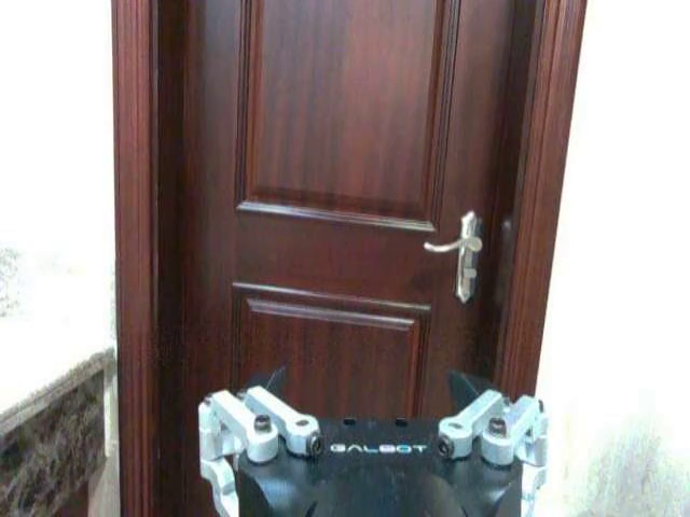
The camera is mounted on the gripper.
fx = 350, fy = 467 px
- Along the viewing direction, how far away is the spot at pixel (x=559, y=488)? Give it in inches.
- about 24.1 inches
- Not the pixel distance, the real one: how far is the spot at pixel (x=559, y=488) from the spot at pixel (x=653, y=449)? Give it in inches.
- about 6.4 inches
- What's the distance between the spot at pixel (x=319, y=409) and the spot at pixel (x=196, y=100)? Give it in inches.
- about 19.7 inches
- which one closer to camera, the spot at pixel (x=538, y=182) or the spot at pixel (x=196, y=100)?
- the spot at pixel (x=538, y=182)
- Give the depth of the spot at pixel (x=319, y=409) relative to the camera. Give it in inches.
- about 27.8 inches
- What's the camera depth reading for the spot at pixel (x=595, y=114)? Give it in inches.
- about 21.5 inches
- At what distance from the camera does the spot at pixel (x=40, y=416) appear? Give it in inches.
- about 19.1 inches
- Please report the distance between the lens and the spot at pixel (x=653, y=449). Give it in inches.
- about 23.4 inches
